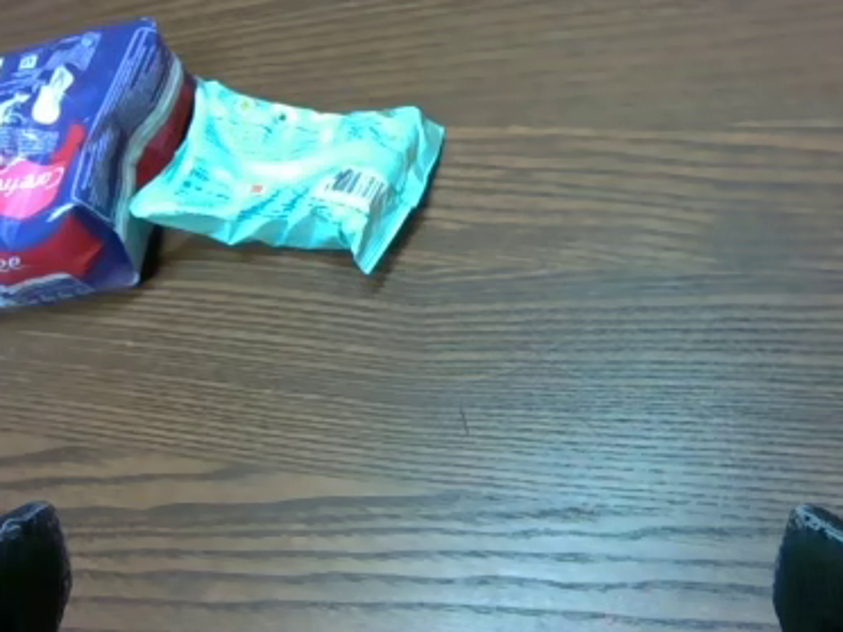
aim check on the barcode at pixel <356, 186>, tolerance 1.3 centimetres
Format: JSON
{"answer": false}
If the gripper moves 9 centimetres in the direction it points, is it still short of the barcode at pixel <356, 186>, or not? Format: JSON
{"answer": true}
